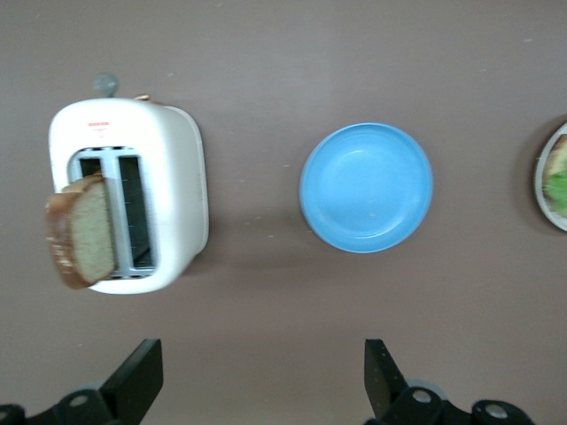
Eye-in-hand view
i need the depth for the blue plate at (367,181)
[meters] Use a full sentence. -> The distance between the lens and the blue plate at (367,181) is 0.534m.
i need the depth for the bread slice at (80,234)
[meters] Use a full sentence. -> The distance between the lens and the bread slice at (80,234) is 0.329m.
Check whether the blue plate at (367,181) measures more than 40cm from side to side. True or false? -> False.
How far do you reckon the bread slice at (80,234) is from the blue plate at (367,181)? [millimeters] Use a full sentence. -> Going straight from the bread slice at (80,234) to the blue plate at (367,181) covers 391mm.
